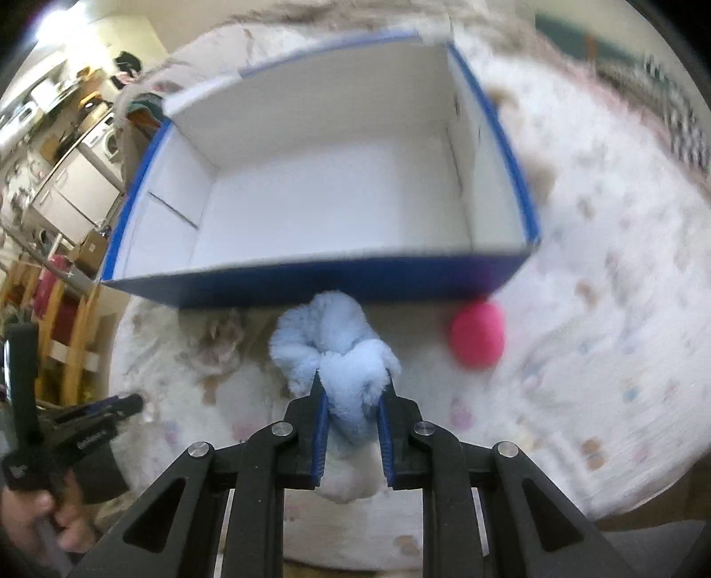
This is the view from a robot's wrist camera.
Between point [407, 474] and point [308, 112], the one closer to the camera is point [407, 474].
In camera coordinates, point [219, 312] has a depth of 10.3 in.
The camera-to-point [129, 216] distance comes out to 7.8 in.
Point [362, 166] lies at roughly 10.7 in from the camera.
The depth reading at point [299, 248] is 10.4 in.
